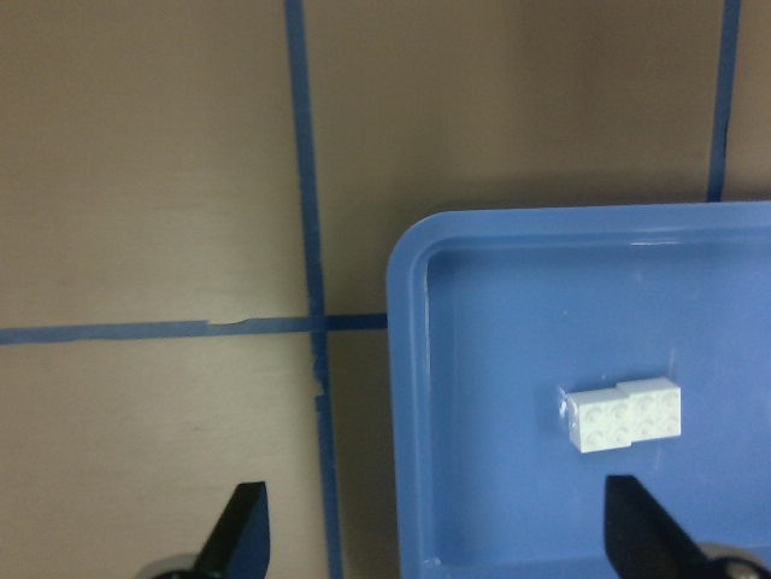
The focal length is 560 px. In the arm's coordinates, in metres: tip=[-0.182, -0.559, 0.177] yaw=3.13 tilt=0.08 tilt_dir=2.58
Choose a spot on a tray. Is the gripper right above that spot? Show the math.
Tray: pixel (521, 306)
Going straight down, the gripper lands at: (393, 352)
Offset right in the image: about 0.080 m
Offset up in the image: about 0.019 m
Image right, in the arm's axes = (cos(yaw), sin(yaw)) = (cos(3.13), sin(3.13)) = (-1.000, 0.012)
Image up, in the arm's axes = (-sin(yaw), cos(yaw)) = (-0.012, -1.000)
Move = offset right * image right + offset up * image up = 0.080 * (-1.000, 0.012) + 0.019 * (-0.012, -1.000) = (-0.080, -0.018) m
Target = tip + move = (-0.182, -0.559) + (-0.080, -0.018) = (-0.262, -0.577) m
Length of the move = sqrt((-0.080)^2 + (-0.018)^2) = 0.082 m
Lined up (within 0.02 m)? 0.082 >= 0.02, so no
